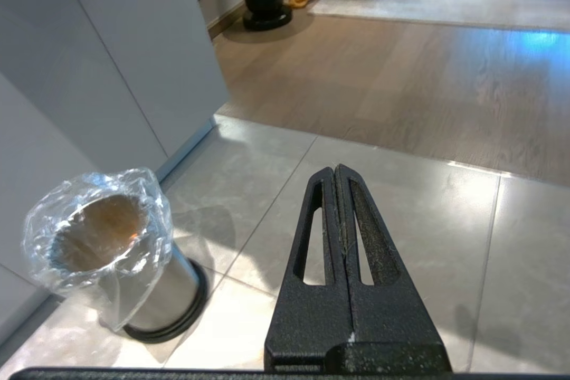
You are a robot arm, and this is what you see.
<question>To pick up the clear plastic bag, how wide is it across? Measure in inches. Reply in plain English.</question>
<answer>Close to 10.8 inches.</answer>
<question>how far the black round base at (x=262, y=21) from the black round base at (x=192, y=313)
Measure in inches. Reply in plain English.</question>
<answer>My estimate is 61.0 inches.</answer>
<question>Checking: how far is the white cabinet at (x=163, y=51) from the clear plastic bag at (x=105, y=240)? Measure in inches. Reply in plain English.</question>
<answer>The distance is about 20.8 inches.</answer>
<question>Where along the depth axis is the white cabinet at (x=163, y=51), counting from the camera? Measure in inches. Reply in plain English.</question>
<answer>Maybe 36.1 inches.</answer>
